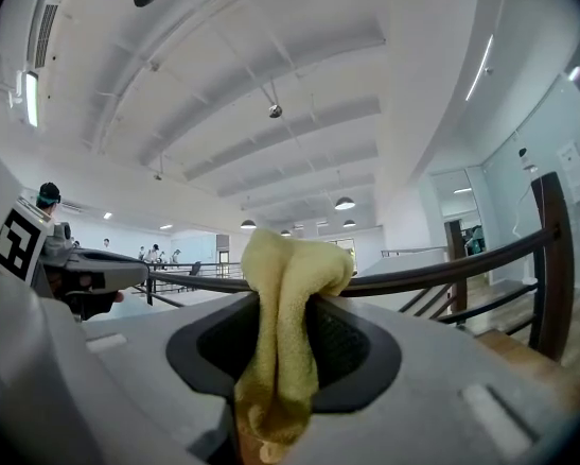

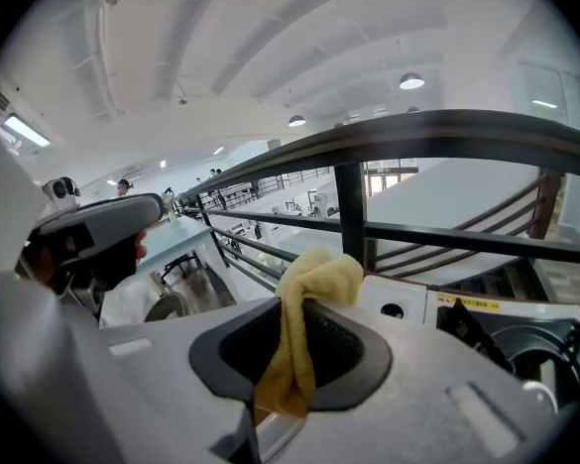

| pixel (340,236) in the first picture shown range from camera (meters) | 6.41 |
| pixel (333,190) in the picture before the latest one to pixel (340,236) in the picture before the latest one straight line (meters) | 2.00 |
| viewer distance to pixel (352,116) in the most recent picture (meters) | 4.61 |
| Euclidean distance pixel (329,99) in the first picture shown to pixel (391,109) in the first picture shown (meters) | 1.13 |
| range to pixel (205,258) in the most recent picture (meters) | 1.89 |
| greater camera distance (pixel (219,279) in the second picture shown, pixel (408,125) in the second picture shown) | pixel (219,279) in the second picture shown |
